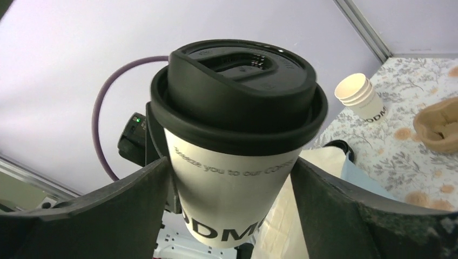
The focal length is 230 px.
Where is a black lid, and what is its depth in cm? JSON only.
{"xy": [228, 99], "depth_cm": 8.4}
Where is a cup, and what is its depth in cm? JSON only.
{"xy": [355, 93], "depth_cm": 59.9}
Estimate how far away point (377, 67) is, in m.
0.845
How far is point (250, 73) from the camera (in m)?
0.102
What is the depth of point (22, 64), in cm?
62.0
